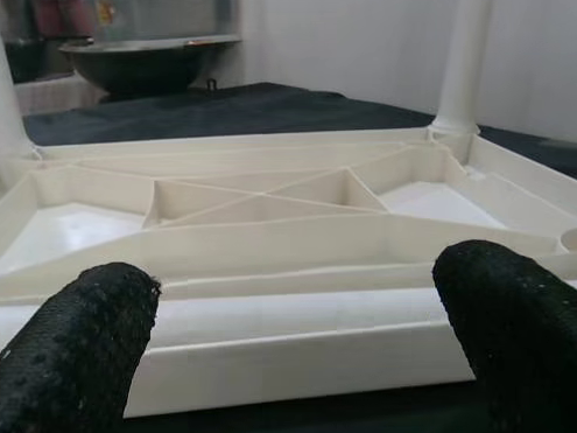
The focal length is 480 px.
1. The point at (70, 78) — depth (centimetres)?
115.6 cm
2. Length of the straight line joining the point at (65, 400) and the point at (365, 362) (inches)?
5.5 in
